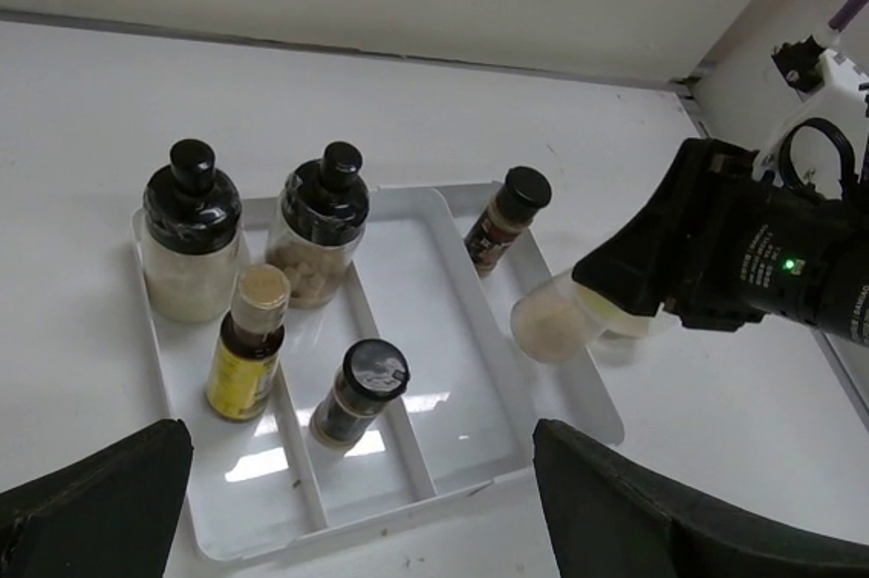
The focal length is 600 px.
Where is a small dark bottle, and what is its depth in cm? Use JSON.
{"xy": [524, 196], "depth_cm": 46.3}
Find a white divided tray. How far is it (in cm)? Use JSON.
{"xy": [268, 491], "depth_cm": 40.9}
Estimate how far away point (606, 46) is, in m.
0.756
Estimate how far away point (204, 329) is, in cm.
44.6
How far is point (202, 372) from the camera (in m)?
0.431
